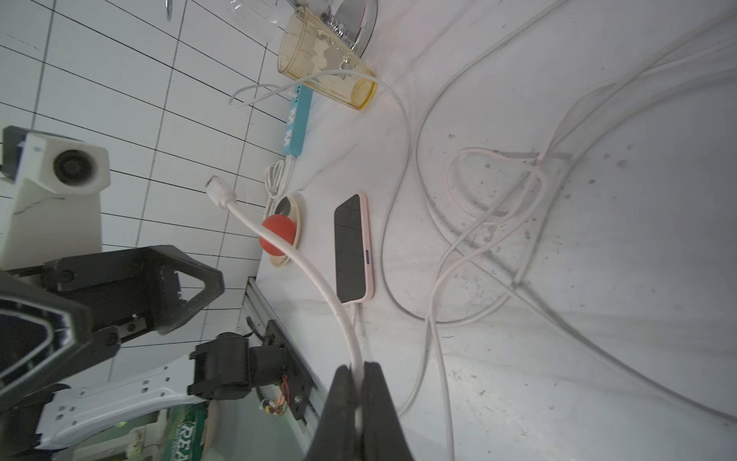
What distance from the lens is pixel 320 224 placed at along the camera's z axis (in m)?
0.49

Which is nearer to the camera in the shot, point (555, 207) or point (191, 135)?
point (555, 207)

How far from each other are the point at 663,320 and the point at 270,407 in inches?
21.47

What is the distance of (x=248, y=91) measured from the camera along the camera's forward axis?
651 millimetres

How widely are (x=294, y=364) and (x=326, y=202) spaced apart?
279mm

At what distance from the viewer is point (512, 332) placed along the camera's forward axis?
0.712 feet

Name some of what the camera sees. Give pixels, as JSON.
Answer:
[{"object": "white charging cable", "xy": [303, 264]}, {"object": "plug", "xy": [217, 191]}]

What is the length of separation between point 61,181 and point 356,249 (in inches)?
11.39

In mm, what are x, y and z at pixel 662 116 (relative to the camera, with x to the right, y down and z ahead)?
(202, -70, 170)

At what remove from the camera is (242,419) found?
616 millimetres

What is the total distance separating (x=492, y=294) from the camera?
0.768 feet

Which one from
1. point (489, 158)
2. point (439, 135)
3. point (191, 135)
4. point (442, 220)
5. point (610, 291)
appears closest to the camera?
point (610, 291)

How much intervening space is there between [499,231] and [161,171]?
2.222 feet

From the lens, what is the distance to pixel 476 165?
0.27m

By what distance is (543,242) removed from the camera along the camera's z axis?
8.27 inches

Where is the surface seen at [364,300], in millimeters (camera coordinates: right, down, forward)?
(8, 89, 353)

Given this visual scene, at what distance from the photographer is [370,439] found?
0.06 m

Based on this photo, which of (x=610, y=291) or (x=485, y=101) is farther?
(x=485, y=101)
